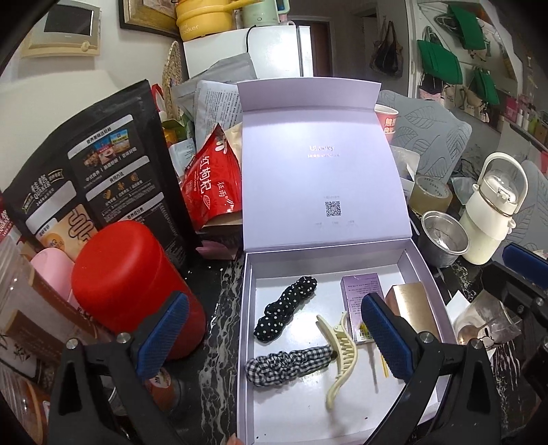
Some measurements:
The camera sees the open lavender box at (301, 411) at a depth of 15.5cm.
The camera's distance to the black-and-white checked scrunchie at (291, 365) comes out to 17.7cm.
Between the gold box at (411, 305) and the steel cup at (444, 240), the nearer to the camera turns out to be the gold box.
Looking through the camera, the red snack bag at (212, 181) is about 27.5cm away.
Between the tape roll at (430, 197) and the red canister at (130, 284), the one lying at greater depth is the tape roll.
